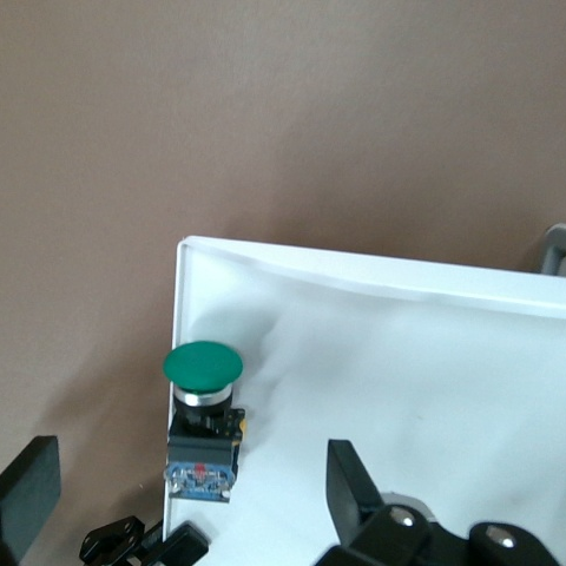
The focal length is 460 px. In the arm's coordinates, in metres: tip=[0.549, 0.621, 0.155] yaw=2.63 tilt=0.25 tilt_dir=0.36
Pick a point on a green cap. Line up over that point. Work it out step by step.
Green cap: at (198, 366)
Going straight down, the gripper lands at: (236, 333)
Error right in the picture ≈ -0.017 m
Error up in the picture ≈ -0.010 m
Picture right, in the arm's axes = (cos(yaw), sin(yaw)) = (cos(2.63), sin(2.63)) = (-0.872, 0.490)
Picture up, in the arm's axes = (-sin(yaw), cos(yaw)) = (-0.490, -0.872)
Move = error right · picture right + error up · picture up = -0.017 · (-0.872, 0.490) + (-0.010) · (-0.490, -0.872) = (0.020, 0.000) m
Goal = tip + move = (0.549, 0.621) + (0.020, 0.000) = (0.569, 0.621) m
Length of the move = √(0.020² + 0.000²) = 0.02000 m
Lined up before the move (within 0.02 m)? 0.02000 ≥ 0.02, so no
